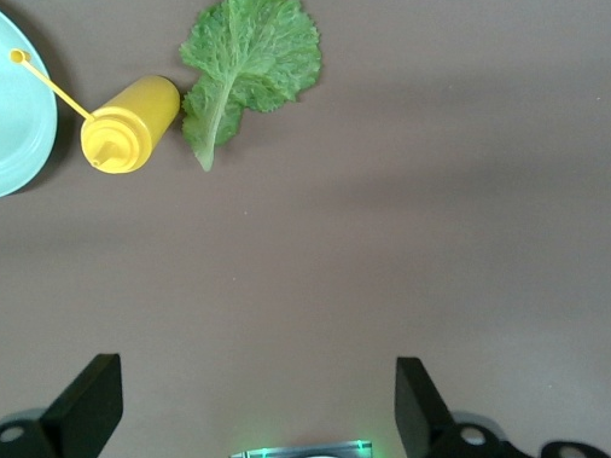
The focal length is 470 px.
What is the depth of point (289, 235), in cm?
51.2
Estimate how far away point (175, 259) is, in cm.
51.5
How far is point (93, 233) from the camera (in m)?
0.497
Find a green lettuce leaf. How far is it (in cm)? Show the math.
Location: (251, 45)
Edge pixels: (183, 108), (302, 11)
Span in the image = √((302 − 183)² + (108 − 11)²) = 154 px
Physical span ≈ 13.8 cm
Distance from the camera = focal length × physical span / span in the image = 470 × 13.8 / 154 = 42.1 cm
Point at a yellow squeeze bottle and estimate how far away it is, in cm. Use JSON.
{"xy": [123, 129], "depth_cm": 30.6}
